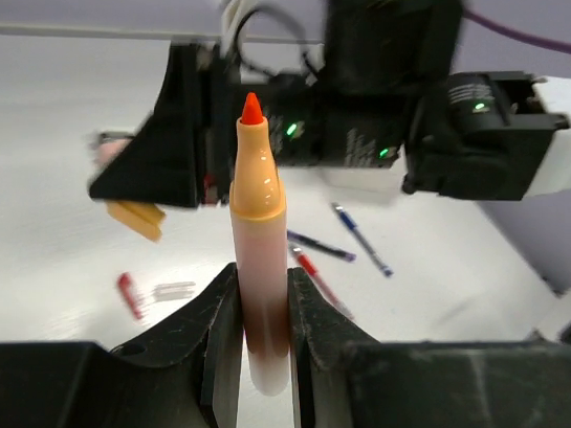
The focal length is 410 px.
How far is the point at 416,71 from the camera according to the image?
0.714 feet

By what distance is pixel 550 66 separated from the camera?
2.339 feet

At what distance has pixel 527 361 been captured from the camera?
0.112ft

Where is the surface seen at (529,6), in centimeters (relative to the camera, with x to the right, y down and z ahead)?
(42.2, -35.8, 71.7)

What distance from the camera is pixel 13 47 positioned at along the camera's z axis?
528 mm

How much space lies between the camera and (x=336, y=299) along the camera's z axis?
50.7 centimetres

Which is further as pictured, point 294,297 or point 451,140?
point 451,140

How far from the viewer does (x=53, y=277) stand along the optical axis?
0.378 metres

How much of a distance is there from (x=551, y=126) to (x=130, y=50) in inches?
23.10

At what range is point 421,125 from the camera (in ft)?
0.799

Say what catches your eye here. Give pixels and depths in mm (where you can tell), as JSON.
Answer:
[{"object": "orange marker", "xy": [257, 212], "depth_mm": 95}, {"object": "red pen", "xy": [313, 272]}]

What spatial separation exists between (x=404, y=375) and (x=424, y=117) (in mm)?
233

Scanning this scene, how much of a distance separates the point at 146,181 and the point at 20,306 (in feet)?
0.660

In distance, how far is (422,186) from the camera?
0.253 meters

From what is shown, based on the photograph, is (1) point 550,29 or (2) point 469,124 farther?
(1) point 550,29

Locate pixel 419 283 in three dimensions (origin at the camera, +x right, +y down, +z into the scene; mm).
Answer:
(195, 101, 595)

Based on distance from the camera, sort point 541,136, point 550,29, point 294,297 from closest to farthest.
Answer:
point 294,297
point 541,136
point 550,29

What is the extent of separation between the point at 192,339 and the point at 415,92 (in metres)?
0.201
